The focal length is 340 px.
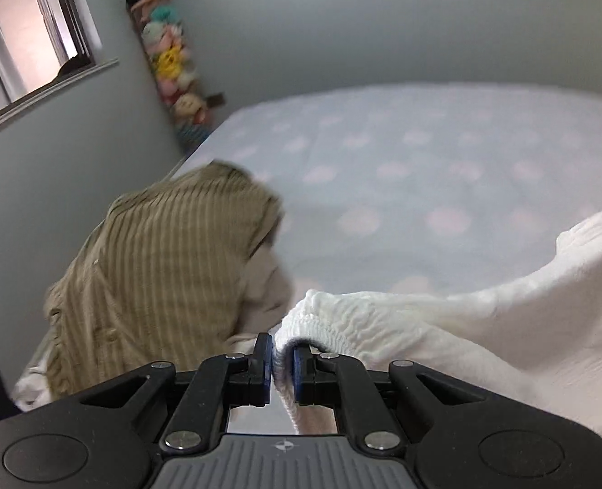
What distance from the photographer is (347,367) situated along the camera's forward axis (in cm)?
9.6

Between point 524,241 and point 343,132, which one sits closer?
point 524,241

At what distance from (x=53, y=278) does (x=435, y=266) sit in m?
1.369

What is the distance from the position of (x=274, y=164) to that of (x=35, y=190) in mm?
1017

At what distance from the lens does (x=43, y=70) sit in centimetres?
116.1

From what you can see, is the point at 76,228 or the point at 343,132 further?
the point at 76,228

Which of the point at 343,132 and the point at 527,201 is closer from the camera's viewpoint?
the point at 527,201

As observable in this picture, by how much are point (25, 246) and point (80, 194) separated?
37.3cm

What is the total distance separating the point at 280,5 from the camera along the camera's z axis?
1527 mm

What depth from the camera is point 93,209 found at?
1341 millimetres

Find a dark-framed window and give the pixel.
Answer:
(0, 48)

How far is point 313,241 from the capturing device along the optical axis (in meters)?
0.535

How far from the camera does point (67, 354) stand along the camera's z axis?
0.319m

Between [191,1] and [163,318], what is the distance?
77.63 inches

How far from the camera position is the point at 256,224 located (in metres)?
0.497

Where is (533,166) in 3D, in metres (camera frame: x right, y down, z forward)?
(0.491, -0.170, 0.579)

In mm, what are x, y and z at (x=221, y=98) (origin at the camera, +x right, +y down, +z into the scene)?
(-487, -919, 1941)

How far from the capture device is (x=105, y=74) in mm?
1365
